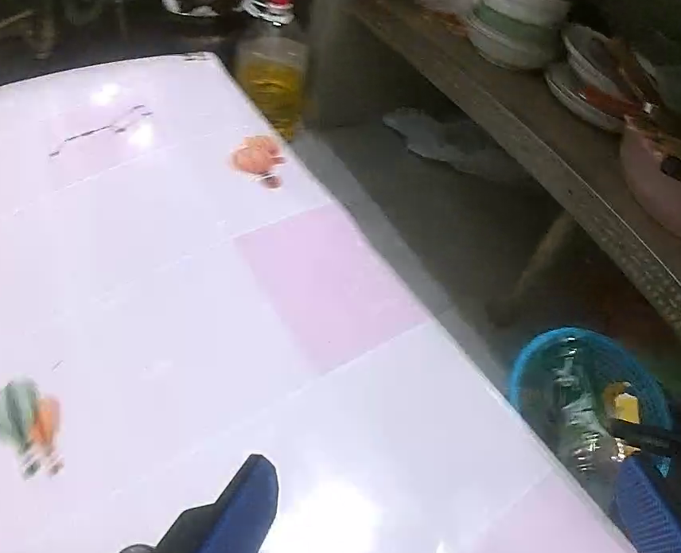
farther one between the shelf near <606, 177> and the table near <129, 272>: the shelf
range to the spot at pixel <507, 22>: 694mm
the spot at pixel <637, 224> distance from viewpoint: 542mm
